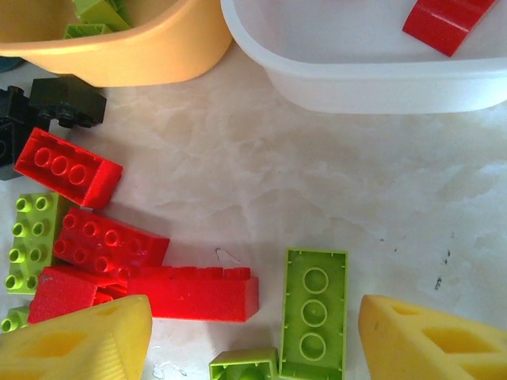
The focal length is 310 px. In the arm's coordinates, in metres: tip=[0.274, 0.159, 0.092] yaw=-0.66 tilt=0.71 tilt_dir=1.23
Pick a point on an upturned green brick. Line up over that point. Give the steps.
Upturned green brick: pixel (315, 309)
Spot straight below the gripper: (290, 290)
Gap right in the image ≈ 0.012 m
Gap up in the image ≈ -0.009 m
Image right, in the arm's axes = (cos(yaw), sin(yaw)) = (cos(-0.66), sin(-0.66)) = (0.790, -0.613)
Image up, in the arm's axes = (-sin(yaw), cos(yaw)) = (0.613, 0.790)
Move = gap right × image right + gap up × image up = 0.012 × (0.790, -0.613) + (-0.009) × (0.613, 0.790) = (0.004, -0.014) m
Target = tip + move = (0.274, 0.159) + (0.004, -0.014) = (0.278, 0.145) m
Length of the move = √(0.004² + (-0.014)²) = 0.015 m
Lined up to begin with (within 0.02 m)? 0.015 < 0.02, so yes
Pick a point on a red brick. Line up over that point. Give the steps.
Red brick: pixel (194, 293)
Spot straight below the gripper: (290, 290)
Gap right in the image ≈ -0.044 m
Gap up in the image ≈ 0.000 m
Image right, in the arm's axes = (cos(yaw), sin(yaw)) = (cos(-0.66), sin(-0.66)) = (0.790, -0.613)
Image up, in the arm's axes = (-sin(yaw), cos(yaw)) = (0.613, 0.790)
Move = gap right × image right + gap up × image up = -0.044 × (0.790, -0.613) + 0.000 × (0.613, 0.790) = (-0.035, 0.027) m
Target = tip + move = (0.274, 0.159) + (-0.035, 0.027) = (0.239, 0.186) m
Length of the move = √((-0.035)² + 0.027²) = 0.044 m
Lined up to begin with (within 0.02 m)? 0.044 ≥ 0.02, so no
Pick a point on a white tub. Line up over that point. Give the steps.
White tub: pixel (356, 78)
Spot straight below the gripper: (290, 290)
Gap right in the image ≈ 0.035 m
Gap up in the image ≈ 0.083 m
Image right, in the arm's axes = (cos(yaw), sin(yaw)) = (cos(-0.66), sin(-0.66)) = (0.790, -0.613)
Image up, in the arm's axes = (-sin(yaw), cos(yaw)) = (0.613, 0.790)
Move = gap right × image right + gap up × image up = 0.035 × (0.790, -0.613) + 0.083 × (0.613, 0.790) = (0.079, 0.044) m
Target = tip + move = (0.274, 0.159) + (0.079, 0.044) = (0.353, 0.203) m
Length of the move = √(0.079² + 0.044²) = 0.090 m
Lined up to begin with (within 0.02 m)? 0.090 ≥ 0.02, so no
